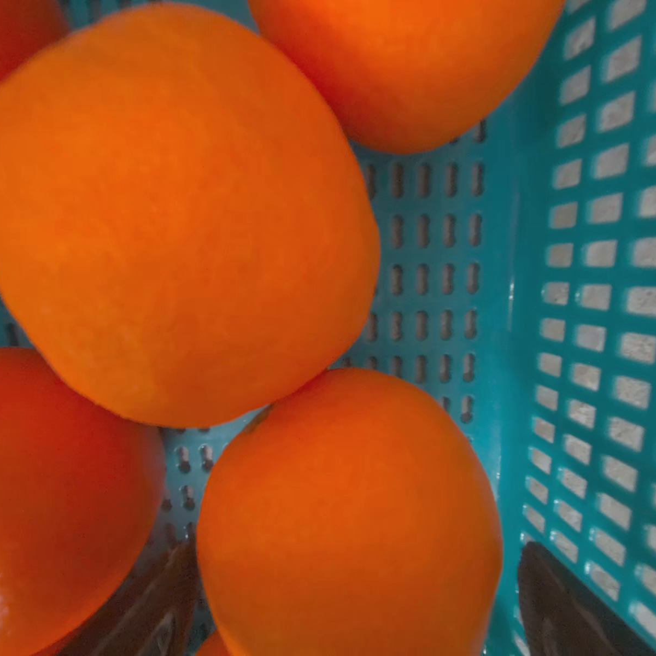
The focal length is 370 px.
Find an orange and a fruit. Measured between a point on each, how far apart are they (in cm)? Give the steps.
Orange: at (182, 238), depth ≈ 5.8 cm
Fruit: at (350, 527), depth ≈ 7.2 cm
Gap in the image plane ≈ 5.6 cm
Depth gap = 7.2 - 5.8 = 1.4 cm
Distance = √(gap in the image plane² + depth gap²) = √(5.6² + 1.4²) = 5.8 cm
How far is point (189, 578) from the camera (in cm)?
9.1
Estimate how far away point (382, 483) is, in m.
0.075
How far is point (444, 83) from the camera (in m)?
0.073
